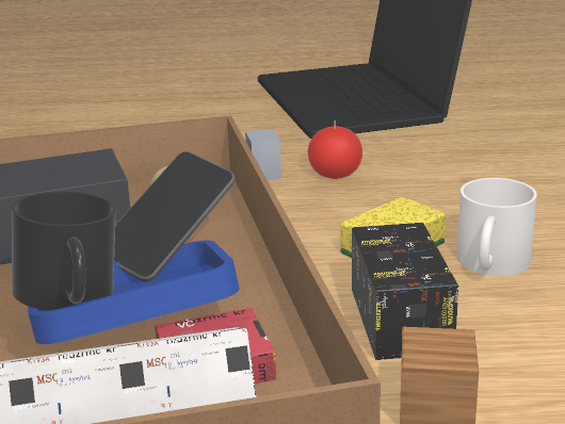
(1) closest to cam between the surface at x=197, y=16 and the box located at x=115, y=381?
Options: the surface at x=197, y=16 | the box located at x=115, y=381
Solution: the box located at x=115, y=381
(2) Determine whether the mug located at x=62, y=248 or the surface at x=265, y=229 is closer to the camera.
Options: the mug located at x=62, y=248 | the surface at x=265, y=229
Solution: the mug located at x=62, y=248
(3) Kindly provide the distance between the box located at x=115, y=381 and the mug located at x=62, y=248.
Options: 15cm | 57cm | 30cm
Solution: 15cm
(4) camera to the surface at x=174, y=163 distance pls
Options: 202cm | 96cm | 46cm | 425cm
Solution: 96cm
(5) How far off is the surface at x=139, y=390 from whoever took this picture?
Options: 104cm | 64cm | 169cm
Solution: 64cm
(6) The surface at x=389, y=237 vs the surface at x=132, y=202: is the first one farther from the camera?
Options: Yes | No
Solution: No
